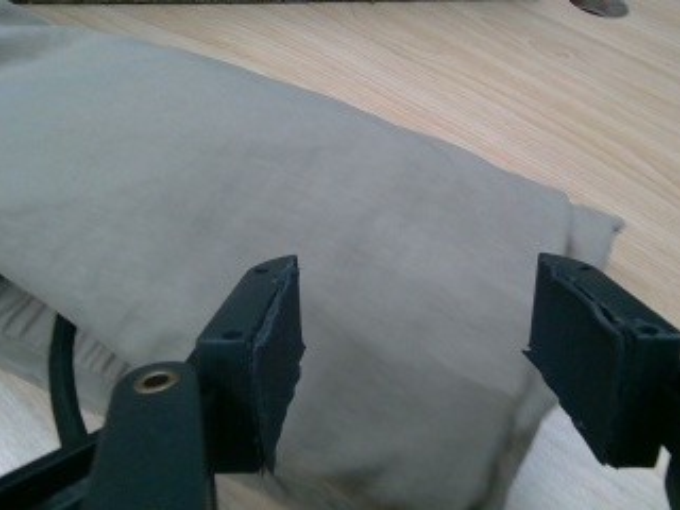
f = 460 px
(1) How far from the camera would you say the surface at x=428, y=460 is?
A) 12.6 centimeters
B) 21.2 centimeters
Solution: A)
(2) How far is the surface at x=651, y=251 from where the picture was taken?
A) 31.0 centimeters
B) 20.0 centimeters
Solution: B)
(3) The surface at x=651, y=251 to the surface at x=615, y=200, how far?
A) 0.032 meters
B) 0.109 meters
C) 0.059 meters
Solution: A)
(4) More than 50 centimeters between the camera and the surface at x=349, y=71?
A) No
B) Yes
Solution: A)
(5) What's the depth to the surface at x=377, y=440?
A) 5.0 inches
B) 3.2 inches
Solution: A)
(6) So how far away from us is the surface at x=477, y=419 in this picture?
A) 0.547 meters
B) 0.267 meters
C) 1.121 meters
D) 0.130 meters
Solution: D)
